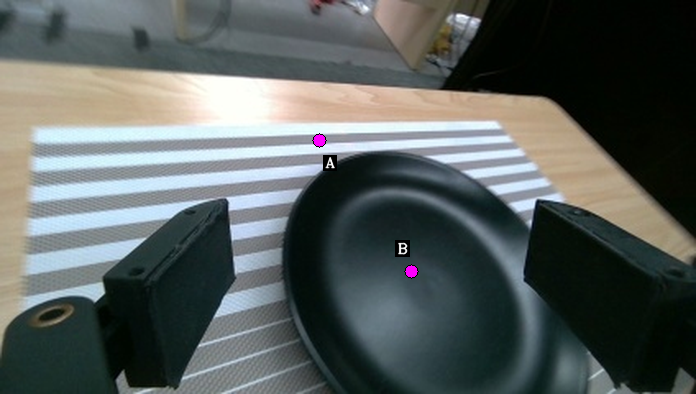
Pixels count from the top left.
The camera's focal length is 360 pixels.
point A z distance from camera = 31.3 cm
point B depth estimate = 25.6 cm
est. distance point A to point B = 13.7 cm
